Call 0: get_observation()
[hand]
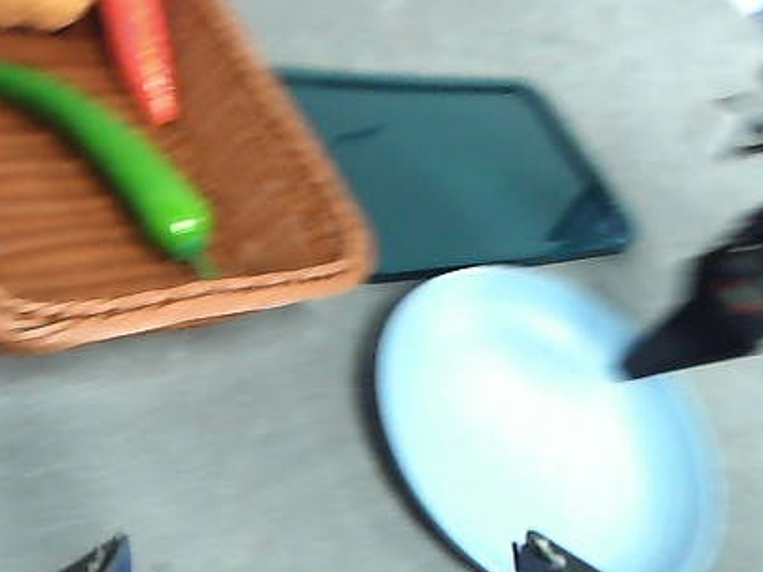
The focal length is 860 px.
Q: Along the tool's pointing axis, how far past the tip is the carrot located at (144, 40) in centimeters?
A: Around 37 cm
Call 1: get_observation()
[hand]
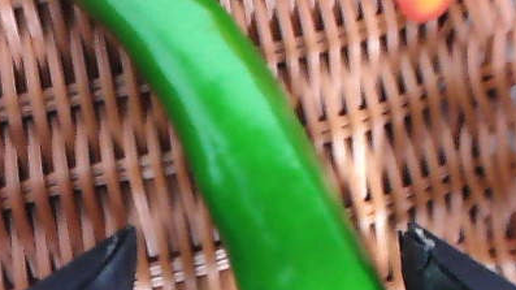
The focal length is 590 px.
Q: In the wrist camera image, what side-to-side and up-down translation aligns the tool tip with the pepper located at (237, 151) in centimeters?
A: 1 cm left, then 3 cm up
